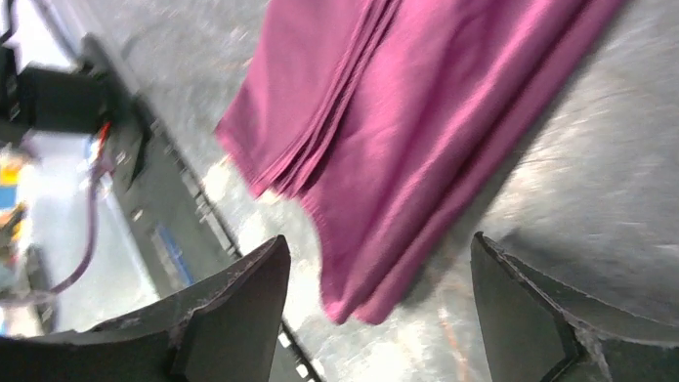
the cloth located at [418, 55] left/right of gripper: Right.
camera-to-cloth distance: 16.8 centimeters.
